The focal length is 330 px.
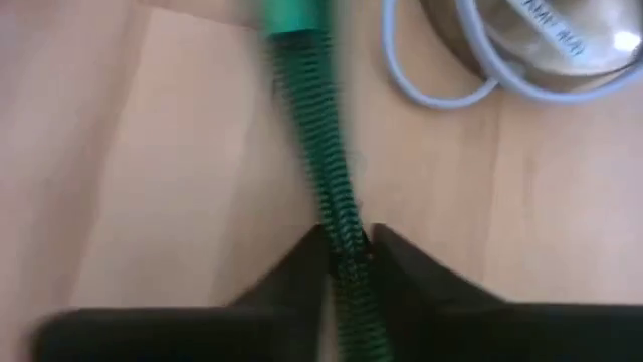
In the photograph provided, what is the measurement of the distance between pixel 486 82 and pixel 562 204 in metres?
0.053

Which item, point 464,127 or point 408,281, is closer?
point 408,281

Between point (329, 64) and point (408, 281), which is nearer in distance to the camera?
point (408, 281)

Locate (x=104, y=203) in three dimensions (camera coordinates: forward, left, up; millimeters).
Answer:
(96, 63, -6)

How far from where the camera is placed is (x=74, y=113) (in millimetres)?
96

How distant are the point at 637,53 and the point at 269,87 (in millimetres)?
121

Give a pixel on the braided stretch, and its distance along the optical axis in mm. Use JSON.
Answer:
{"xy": [337, 217], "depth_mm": 92}

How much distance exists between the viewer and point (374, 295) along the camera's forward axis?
98 millimetres

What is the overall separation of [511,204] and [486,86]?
42 mm

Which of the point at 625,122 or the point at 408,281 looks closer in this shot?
the point at 408,281

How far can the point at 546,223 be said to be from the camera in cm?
11.5

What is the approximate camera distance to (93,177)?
0.095m

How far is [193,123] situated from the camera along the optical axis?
0.100 metres

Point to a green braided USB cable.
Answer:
(320, 141)

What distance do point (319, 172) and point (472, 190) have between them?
0.184 feet

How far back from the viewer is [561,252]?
4.54 inches

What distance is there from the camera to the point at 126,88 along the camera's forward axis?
0.321 feet

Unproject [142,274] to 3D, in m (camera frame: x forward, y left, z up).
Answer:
(0.096, 0.052, -0.027)

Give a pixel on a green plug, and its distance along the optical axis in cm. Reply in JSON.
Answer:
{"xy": [289, 15], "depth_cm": 9.5}

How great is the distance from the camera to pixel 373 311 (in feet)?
0.302
